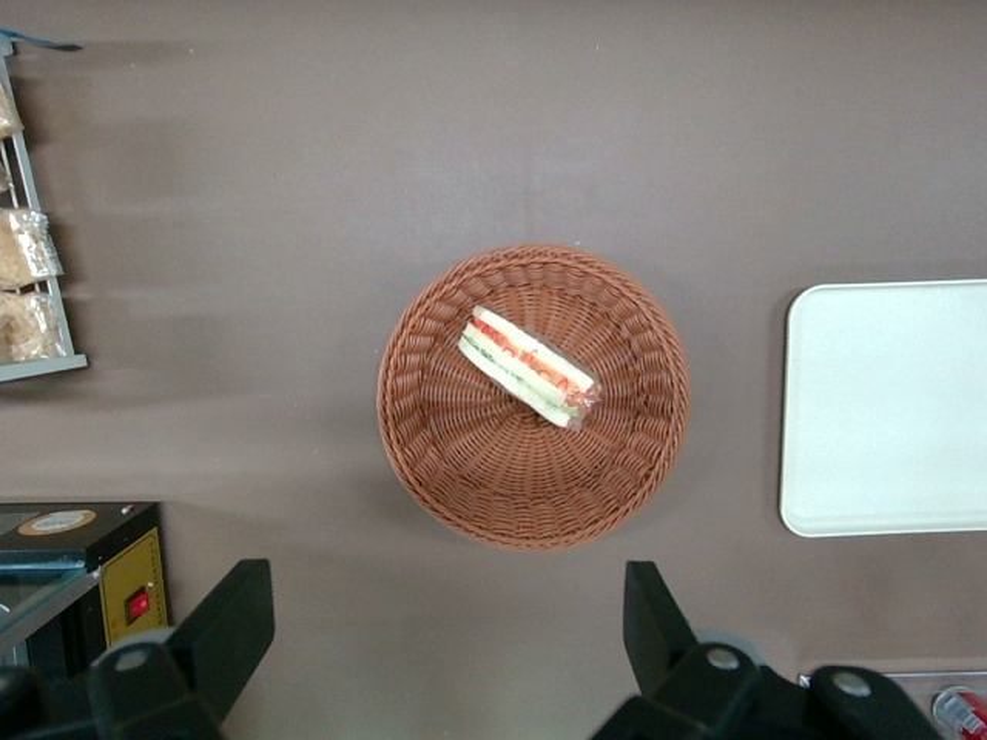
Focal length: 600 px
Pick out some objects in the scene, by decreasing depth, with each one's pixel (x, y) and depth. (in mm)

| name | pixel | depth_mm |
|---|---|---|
| white tray | [885, 423] | 622 |
| brown wicker basket | [472, 455] | 613 |
| packaged bread | [28, 322] | 572 |
| packaged bread | [28, 255] | 559 |
| wrapped sandwich | [522, 364] | 515 |
| black yellow machine | [77, 580] | 509 |

